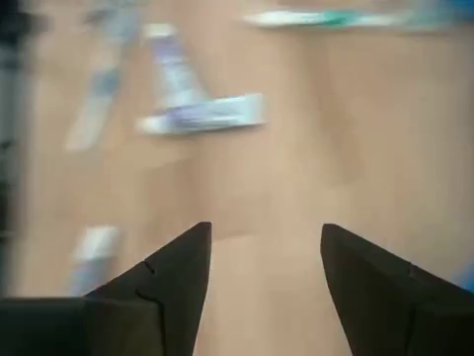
Width-wise, the white toothpaste tube near (235,112) comes in at 0.02 meters.
